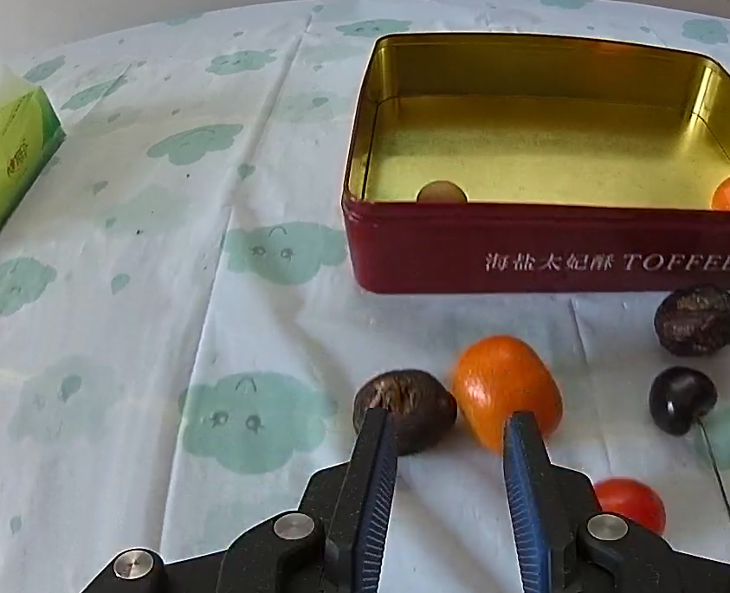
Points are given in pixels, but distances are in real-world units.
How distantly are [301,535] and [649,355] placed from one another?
18.2 centimetres

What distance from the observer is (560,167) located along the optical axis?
0.948 feet

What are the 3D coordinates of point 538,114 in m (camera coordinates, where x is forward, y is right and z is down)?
(0.324, 0.112, -0.121)

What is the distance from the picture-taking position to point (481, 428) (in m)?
0.168

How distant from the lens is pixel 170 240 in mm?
280

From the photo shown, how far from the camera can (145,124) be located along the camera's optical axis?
14.70 inches

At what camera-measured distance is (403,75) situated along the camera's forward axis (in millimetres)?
329

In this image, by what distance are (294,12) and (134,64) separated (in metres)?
0.169

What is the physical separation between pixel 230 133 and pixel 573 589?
0.341 metres

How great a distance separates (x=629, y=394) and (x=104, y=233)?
292mm

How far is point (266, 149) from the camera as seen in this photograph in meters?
0.326

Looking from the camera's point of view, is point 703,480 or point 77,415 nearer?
point 703,480

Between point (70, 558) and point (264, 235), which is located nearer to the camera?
point (70, 558)

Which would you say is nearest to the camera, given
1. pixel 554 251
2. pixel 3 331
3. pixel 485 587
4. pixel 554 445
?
pixel 485 587

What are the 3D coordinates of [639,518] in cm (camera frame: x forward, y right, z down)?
(14.0, 8.3, 7.1)

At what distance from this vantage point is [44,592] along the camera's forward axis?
0.530 ft

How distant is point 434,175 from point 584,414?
0.159m

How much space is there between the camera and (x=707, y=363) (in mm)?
196

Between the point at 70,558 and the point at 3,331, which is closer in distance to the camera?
the point at 70,558

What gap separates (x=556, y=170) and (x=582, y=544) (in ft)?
0.835

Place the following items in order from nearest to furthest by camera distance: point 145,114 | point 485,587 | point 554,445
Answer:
1. point 485,587
2. point 554,445
3. point 145,114

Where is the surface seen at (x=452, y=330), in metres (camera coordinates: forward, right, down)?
(0.224, 0.037, 0.014)

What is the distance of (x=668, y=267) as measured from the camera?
8.28 inches
